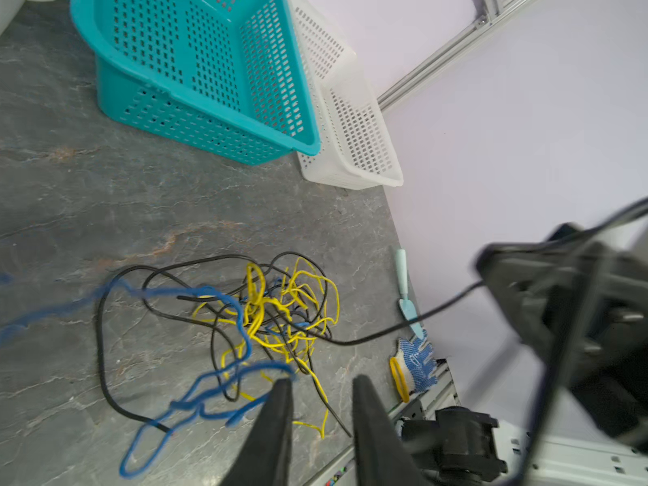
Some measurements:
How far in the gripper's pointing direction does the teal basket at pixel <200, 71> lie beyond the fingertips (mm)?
398 mm
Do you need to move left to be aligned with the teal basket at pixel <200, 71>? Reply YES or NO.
YES
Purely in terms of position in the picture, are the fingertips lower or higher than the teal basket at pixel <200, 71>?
lower
